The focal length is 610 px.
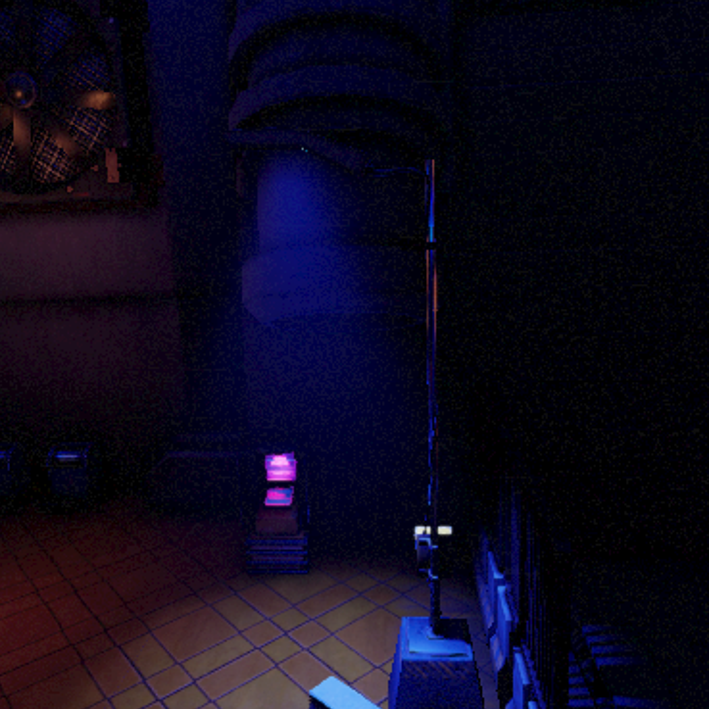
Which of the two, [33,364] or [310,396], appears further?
[33,364]

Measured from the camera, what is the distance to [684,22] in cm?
917

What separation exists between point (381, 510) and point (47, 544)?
6015mm

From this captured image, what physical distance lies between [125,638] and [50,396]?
6863 millimetres

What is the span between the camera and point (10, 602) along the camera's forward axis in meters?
9.14

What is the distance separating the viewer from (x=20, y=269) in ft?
42.1

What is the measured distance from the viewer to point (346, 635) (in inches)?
319

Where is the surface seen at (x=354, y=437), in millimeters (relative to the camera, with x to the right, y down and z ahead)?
(-11, 1394, 10218)

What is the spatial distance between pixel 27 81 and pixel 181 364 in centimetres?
592

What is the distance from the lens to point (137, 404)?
13.2 m

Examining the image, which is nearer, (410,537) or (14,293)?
(410,537)

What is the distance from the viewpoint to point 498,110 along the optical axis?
9.50 metres

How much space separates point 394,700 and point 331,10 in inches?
292

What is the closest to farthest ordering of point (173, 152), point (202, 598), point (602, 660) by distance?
point (602, 660) < point (202, 598) < point (173, 152)

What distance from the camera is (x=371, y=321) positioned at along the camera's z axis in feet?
29.6

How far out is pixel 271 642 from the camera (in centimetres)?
800

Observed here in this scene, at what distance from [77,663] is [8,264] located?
8.57m

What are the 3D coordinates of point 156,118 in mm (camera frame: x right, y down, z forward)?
(-3878, -4593, 12045)

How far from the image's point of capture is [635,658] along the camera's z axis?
6.67 meters

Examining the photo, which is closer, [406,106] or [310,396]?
[406,106]

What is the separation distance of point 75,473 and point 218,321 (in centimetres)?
424

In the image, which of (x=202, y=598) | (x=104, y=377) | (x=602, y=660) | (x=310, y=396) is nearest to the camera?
(x=602, y=660)

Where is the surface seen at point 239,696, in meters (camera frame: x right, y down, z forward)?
(-1.34, 3.98, 7.07)
